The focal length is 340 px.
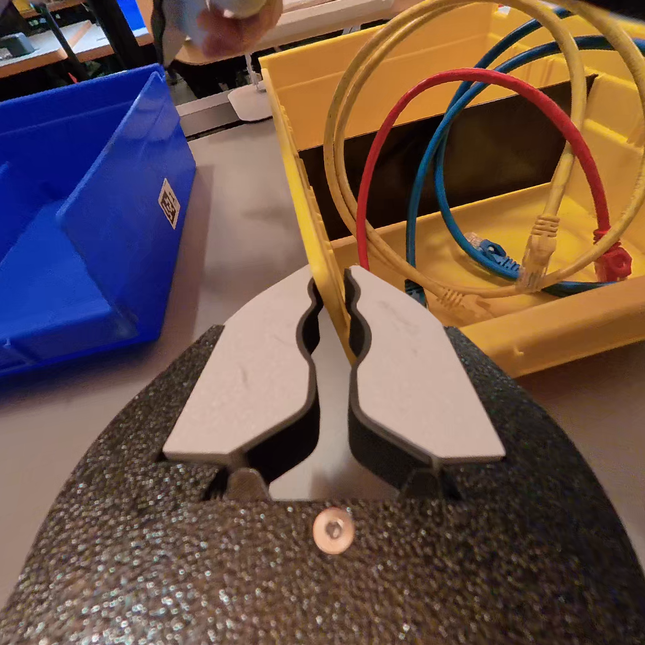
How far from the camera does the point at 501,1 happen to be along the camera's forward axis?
13.7 centimetres

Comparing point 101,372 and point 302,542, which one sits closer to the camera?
point 302,542

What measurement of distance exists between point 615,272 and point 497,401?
0.156 meters

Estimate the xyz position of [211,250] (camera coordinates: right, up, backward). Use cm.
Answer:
(-9.4, 6.4, -29.5)

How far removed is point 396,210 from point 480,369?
0.189 m

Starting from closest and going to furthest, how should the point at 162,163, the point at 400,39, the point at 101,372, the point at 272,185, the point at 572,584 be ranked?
the point at 572,584 < the point at 400,39 < the point at 101,372 < the point at 162,163 < the point at 272,185

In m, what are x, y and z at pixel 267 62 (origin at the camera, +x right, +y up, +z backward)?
(-0.045, 0.219, -0.270)

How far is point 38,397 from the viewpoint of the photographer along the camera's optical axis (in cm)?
23.4

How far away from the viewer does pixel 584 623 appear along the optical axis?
0.139 ft

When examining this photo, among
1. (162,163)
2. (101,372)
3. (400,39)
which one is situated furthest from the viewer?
(162,163)

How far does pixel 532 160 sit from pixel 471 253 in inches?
3.71

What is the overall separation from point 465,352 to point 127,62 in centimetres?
90.7

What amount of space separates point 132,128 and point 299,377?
0.852ft

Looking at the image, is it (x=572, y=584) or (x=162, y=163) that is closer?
(x=572, y=584)

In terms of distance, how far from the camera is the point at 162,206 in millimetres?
282

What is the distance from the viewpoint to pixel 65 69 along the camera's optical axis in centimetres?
137.1

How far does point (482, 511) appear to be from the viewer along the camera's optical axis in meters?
0.053

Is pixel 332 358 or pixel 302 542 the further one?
pixel 332 358

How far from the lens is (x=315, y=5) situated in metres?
0.356

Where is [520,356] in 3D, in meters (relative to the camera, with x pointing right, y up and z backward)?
(0.077, -0.012, -0.128)

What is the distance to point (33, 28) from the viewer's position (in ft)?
6.548

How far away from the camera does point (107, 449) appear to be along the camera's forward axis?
67mm
